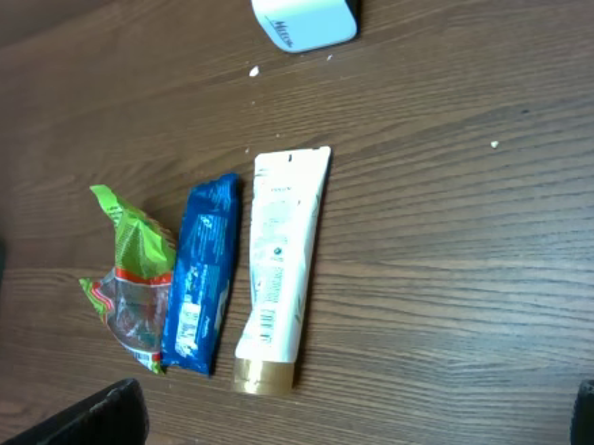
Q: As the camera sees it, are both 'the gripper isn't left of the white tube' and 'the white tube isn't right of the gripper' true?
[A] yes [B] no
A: [A] yes
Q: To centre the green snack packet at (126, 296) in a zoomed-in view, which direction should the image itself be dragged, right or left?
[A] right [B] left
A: [A] right
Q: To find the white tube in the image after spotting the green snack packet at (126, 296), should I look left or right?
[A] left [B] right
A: [B] right
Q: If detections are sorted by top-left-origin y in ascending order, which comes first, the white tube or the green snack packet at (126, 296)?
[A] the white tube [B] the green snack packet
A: [A] the white tube
